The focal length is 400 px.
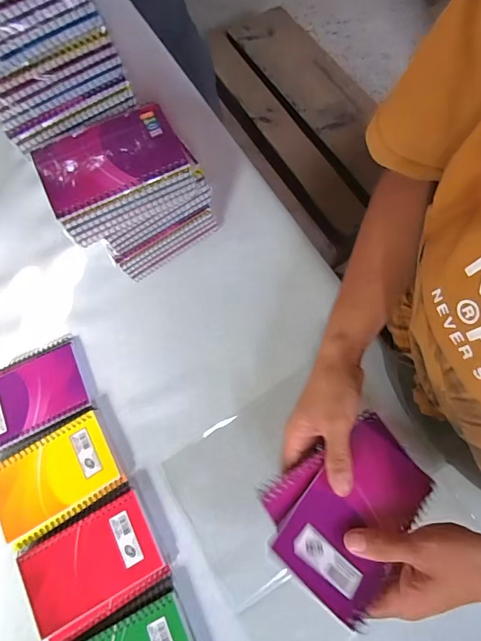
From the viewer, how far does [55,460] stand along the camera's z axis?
0.456 m

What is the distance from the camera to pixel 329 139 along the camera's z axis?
1.310 meters

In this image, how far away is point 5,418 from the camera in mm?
490

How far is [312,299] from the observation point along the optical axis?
1.633 feet

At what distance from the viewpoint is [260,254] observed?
0.527 meters

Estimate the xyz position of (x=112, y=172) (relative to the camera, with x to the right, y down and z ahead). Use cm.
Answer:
(-11.7, -13.8, 38.0)

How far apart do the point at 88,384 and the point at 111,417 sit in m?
0.052

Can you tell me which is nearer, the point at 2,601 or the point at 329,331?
the point at 329,331

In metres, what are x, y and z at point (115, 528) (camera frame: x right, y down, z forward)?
(-0.127, 0.214, 0.430)

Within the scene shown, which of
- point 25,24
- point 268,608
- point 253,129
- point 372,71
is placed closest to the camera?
point 25,24

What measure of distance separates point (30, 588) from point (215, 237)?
428mm

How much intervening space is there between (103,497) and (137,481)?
0.036 meters

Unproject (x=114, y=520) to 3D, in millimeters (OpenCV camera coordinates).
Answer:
(-128, 207, 432)

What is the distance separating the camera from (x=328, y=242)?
1.202m

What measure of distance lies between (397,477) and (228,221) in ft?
1.198

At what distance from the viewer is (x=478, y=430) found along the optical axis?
0.891 feet

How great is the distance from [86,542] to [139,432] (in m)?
0.115

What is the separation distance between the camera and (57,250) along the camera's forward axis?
553 mm

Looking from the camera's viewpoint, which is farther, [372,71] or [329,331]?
[372,71]

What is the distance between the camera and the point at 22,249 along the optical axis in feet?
1.845

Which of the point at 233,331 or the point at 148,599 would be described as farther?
the point at 233,331

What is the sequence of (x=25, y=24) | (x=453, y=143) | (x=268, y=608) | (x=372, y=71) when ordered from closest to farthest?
(x=453, y=143) < (x=25, y=24) < (x=268, y=608) < (x=372, y=71)

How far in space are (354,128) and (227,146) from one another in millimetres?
907
